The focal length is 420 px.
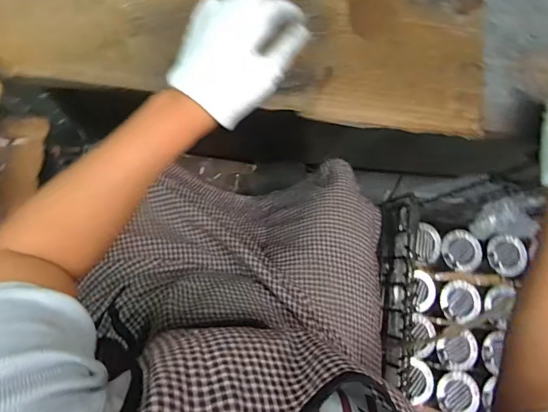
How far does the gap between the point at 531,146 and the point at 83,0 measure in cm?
56.2

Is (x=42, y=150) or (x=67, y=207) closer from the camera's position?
(x=67, y=207)

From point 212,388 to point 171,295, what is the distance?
237mm

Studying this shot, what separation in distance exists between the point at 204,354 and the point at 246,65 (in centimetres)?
24.0

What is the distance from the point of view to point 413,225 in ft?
2.719

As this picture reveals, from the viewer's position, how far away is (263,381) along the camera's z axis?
0.266m

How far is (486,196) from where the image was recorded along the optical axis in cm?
73.4

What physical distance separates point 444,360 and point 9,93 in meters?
0.931

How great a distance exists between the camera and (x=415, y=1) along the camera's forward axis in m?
0.545

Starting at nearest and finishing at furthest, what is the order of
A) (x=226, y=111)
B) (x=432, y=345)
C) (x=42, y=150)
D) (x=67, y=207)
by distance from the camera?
(x=67, y=207)
(x=226, y=111)
(x=42, y=150)
(x=432, y=345)

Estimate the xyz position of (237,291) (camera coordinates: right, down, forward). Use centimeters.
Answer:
(-4.6, 10.7, 51.9)

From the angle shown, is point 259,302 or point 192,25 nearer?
point 192,25

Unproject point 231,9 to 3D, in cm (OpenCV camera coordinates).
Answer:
(-3.7, -17.2, 36.9)

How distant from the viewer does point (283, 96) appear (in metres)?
0.494

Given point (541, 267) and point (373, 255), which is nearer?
point (541, 267)

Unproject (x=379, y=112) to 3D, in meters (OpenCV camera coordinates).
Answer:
(0.123, -0.109, 0.505)

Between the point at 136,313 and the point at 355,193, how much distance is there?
1.281 feet

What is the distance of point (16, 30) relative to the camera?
47.9 centimetres

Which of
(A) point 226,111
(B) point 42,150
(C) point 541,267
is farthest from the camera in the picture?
(B) point 42,150

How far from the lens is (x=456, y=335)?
90.0 cm

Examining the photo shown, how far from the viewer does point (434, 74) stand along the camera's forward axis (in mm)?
516

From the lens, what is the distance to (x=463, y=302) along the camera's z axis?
0.927 m

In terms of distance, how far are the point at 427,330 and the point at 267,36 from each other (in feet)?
2.468
